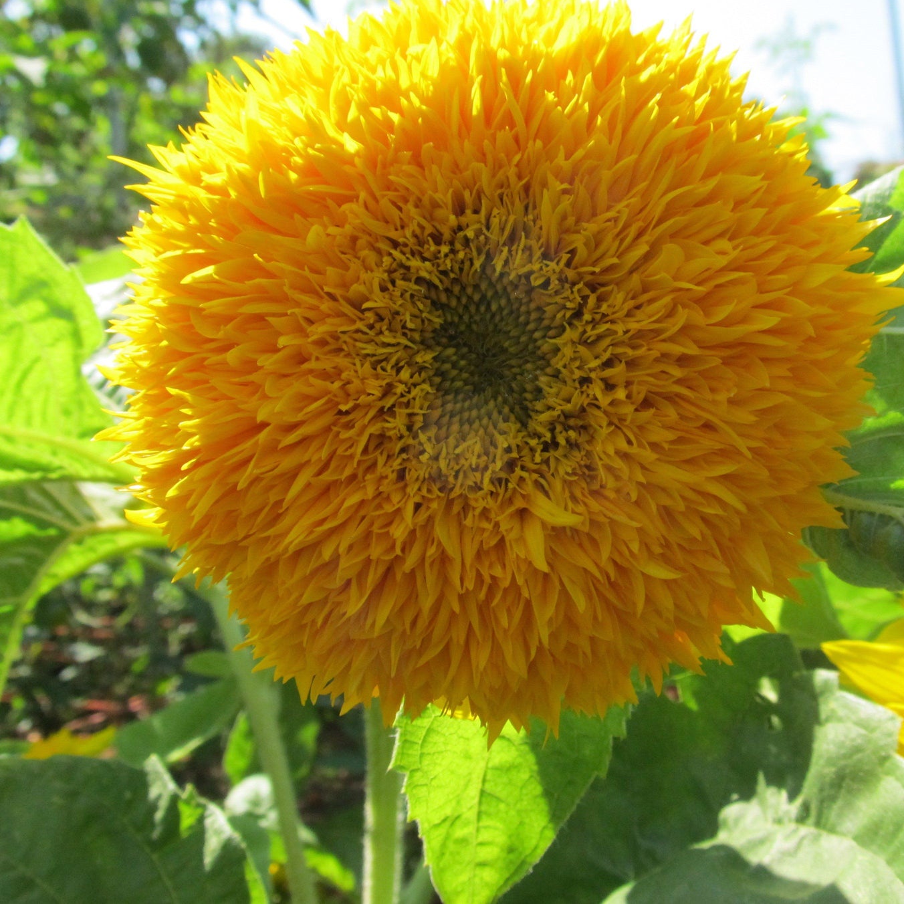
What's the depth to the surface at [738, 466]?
8.7 inches, roughly.

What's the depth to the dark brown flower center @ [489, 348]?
9.9 inches, roughly.

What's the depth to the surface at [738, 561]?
8.9 inches, roughly.

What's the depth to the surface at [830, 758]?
10.0 inches, roughly.

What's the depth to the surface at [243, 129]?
8.9 inches, roughly.

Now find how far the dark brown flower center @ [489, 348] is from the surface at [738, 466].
2.2 inches or so.

